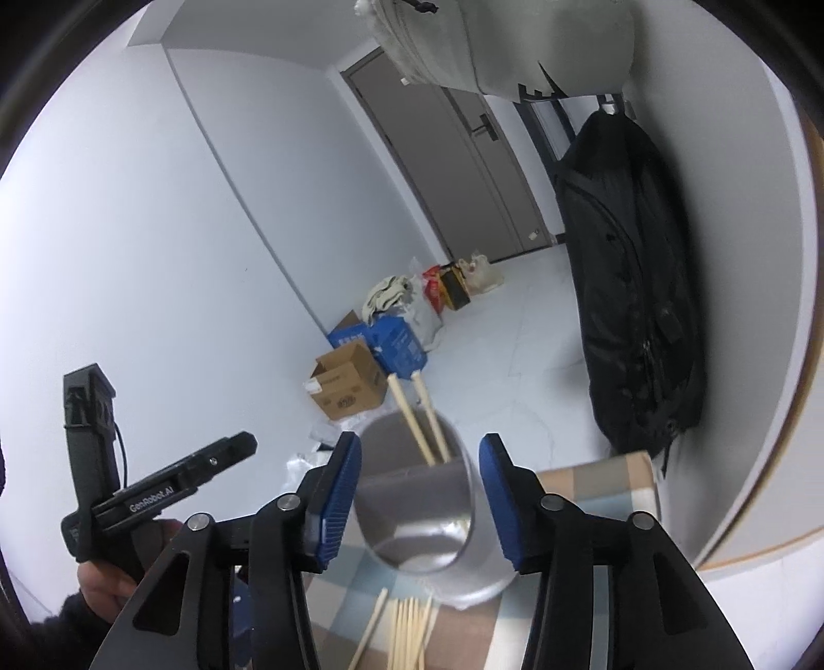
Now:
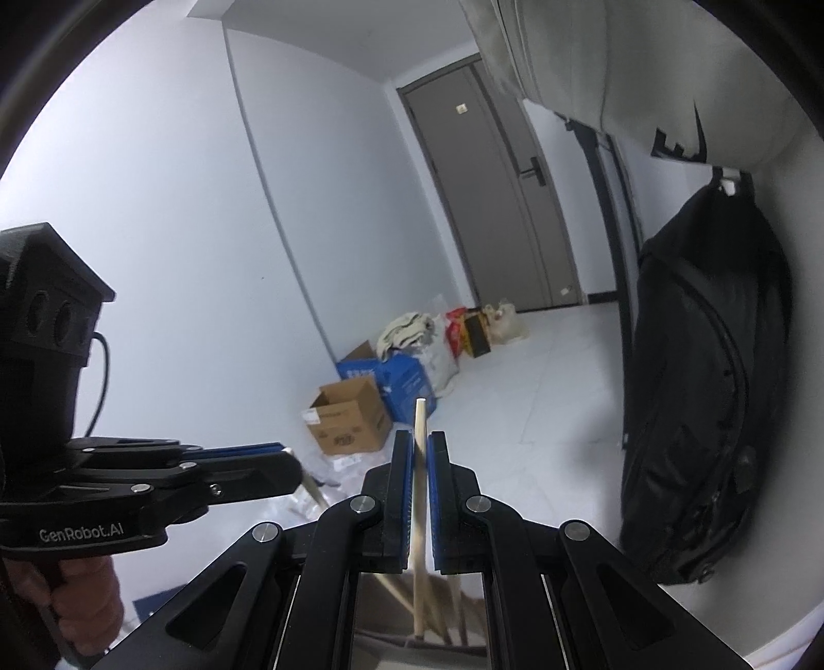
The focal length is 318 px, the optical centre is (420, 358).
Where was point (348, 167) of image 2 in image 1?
[307, 154]
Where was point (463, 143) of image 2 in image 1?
[412, 112]
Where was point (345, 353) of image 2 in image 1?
[334, 324]
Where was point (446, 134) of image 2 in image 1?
[395, 106]
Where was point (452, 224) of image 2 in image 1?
[415, 190]
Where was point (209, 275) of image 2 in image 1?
[198, 276]
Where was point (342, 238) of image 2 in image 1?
[313, 220]
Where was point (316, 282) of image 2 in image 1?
[296, 265]
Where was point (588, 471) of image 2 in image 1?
[574, 390]
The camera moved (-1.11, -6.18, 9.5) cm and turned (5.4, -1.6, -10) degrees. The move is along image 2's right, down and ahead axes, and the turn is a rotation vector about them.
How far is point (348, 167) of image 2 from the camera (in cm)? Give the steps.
In image 1: (307, 154)
Lens distortion: too large to triangulate
Depth ≈ 151.8 cm
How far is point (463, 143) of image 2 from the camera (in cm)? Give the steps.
In image 1: (412, 112)
Lens distortion: too large to triangulate
Depth ≈ 191.2 cm
